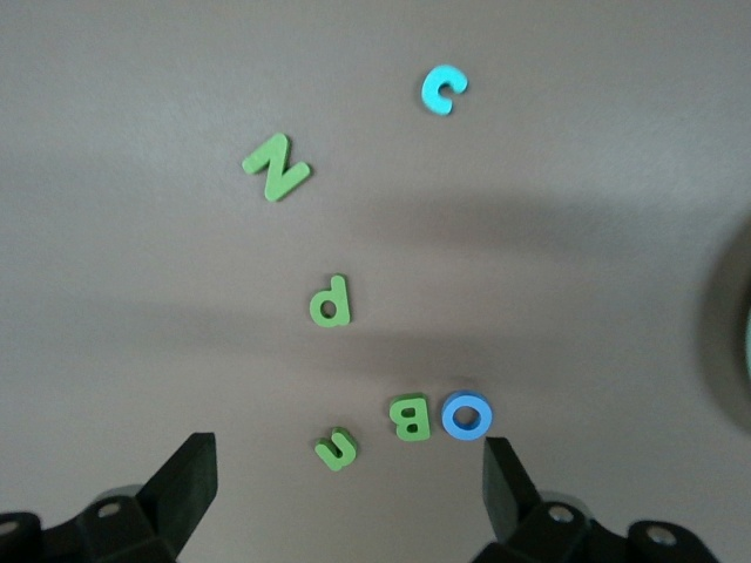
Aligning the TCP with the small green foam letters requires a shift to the left.
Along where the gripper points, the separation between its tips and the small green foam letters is 124 millimetres.
